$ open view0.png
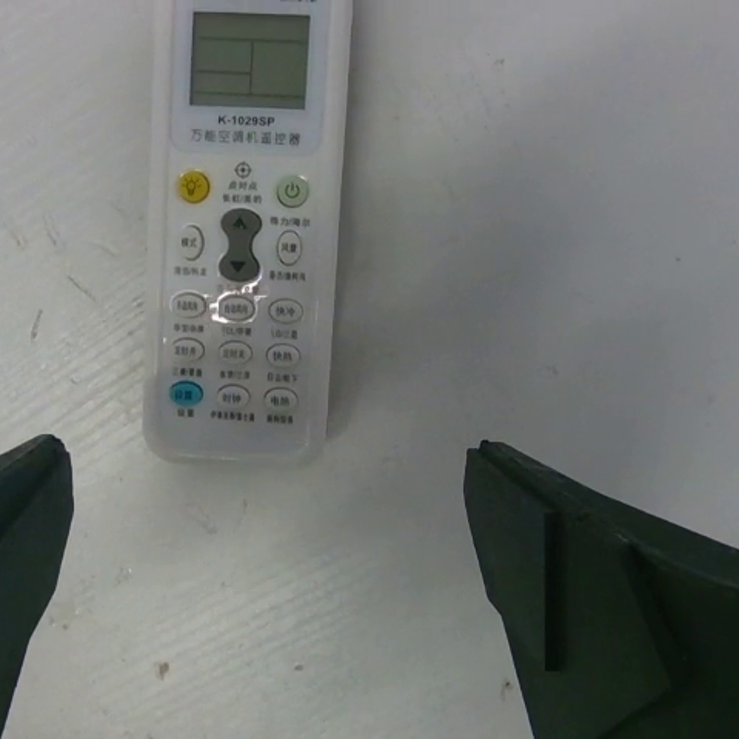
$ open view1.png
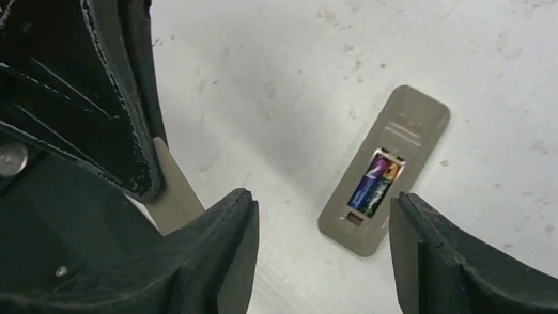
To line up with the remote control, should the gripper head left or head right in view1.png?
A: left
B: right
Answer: B
